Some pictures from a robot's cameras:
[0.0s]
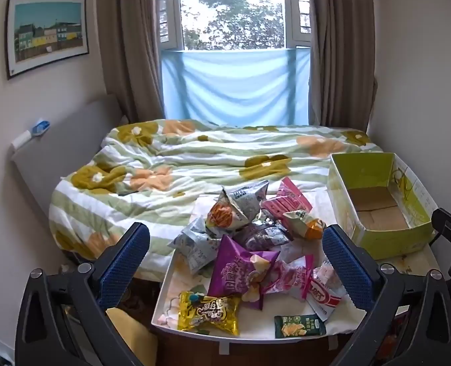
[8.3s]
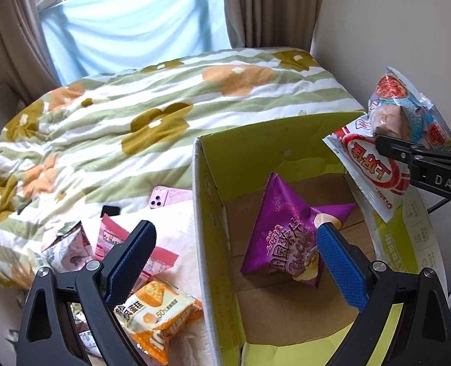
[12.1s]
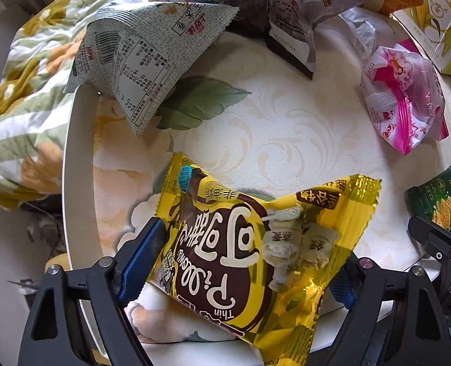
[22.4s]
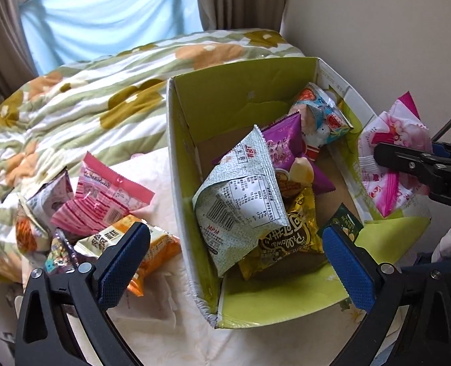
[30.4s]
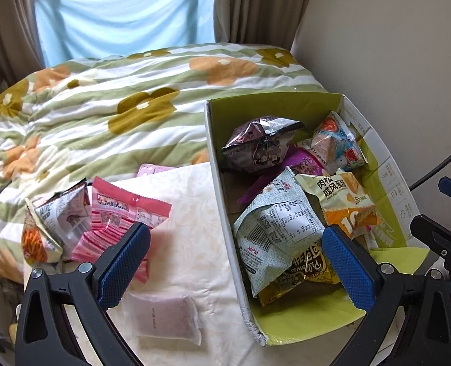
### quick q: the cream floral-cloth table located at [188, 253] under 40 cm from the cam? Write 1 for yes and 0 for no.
1

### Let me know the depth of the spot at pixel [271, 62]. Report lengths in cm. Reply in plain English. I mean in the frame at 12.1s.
The depth is 14.4 cm.

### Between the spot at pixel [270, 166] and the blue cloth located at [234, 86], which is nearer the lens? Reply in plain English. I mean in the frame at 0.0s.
The nearer one is the spot at pixel [270, 166].

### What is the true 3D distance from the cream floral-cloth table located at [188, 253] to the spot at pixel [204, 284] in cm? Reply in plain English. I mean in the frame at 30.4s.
The distance is about 5.3 cm.

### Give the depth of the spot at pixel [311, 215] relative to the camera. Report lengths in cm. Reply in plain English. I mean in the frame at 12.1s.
Around 6.4 cm.

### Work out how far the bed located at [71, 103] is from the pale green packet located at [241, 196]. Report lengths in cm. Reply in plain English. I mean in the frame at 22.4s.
roughly 92.3 cm

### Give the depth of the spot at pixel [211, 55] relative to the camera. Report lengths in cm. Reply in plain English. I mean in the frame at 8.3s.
Roughly 96.5 cm.

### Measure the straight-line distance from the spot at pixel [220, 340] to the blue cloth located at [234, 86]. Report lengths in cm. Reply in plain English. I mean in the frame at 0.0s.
I'd say 168.9 cm.

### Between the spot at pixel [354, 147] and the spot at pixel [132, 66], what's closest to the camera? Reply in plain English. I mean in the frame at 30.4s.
Going with the spot at pixel [354, 147].

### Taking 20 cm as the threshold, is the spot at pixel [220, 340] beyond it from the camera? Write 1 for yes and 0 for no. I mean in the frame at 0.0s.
1

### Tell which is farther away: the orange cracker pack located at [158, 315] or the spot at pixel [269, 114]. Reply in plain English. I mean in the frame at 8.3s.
I think the spot at pixel [269, 114].

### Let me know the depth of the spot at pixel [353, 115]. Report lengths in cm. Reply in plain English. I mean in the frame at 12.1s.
The spot at pixel [353, 115] sits about 12.8 cm away.

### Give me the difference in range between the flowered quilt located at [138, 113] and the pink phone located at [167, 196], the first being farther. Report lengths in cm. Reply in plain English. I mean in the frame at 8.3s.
15.6 cm more distance.

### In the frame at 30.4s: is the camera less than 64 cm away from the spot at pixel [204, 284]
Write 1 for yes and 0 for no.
1

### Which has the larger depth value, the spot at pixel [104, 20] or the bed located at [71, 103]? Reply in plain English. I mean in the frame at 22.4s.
The farther one is the spot at pixel [104, 20].

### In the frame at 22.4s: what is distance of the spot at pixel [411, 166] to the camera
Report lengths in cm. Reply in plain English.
Looks like 9.4 cm.

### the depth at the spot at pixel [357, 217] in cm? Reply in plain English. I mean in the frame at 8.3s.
Looks like 28.2 cm.

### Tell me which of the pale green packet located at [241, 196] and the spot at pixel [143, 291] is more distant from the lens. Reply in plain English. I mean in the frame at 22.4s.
Farther: the spot at pixel [143, 291]

